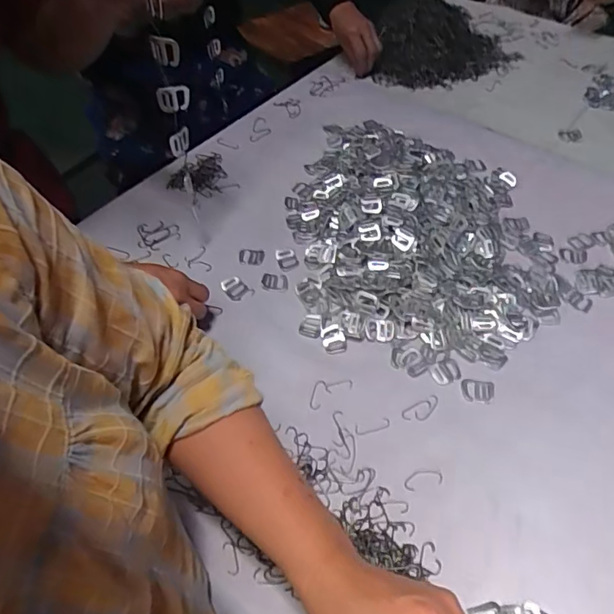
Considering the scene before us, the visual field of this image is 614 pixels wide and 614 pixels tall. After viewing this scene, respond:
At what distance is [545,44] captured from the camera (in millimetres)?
1042

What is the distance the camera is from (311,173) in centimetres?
76.6

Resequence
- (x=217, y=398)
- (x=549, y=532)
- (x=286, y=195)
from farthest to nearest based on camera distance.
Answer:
(x=286, y=195)
(x=549, y=532)
(x=217, y=398)

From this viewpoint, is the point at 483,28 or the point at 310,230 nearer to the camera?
the point at 310,230

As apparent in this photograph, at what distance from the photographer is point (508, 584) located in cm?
43.0

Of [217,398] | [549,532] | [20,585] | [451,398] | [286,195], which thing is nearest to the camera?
[20,585]

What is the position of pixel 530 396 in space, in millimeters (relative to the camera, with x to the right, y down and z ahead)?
(234, 94, 537)

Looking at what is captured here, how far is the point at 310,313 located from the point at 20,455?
40.9cm

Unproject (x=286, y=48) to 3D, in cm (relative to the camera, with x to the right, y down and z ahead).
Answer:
(-5.7, -70.4, 139.9)

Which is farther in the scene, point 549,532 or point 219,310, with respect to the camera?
point 219,310

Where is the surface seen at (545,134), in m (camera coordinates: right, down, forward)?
(0.378, -0.274, 0.813)

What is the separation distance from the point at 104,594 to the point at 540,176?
75.2 cm

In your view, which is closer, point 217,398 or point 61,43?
point 217,398

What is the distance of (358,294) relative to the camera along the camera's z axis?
0.605 meters

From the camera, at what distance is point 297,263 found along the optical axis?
0.662 m

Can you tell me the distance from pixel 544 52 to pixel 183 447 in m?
1.065

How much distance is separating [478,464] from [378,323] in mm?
185

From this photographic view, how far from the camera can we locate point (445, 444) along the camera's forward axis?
0.510 meters

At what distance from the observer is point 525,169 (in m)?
0.763

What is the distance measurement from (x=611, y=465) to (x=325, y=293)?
1.126 ft

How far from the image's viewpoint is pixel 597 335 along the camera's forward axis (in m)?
0.584

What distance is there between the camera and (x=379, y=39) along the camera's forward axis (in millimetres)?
900

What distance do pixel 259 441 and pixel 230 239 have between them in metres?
0.376
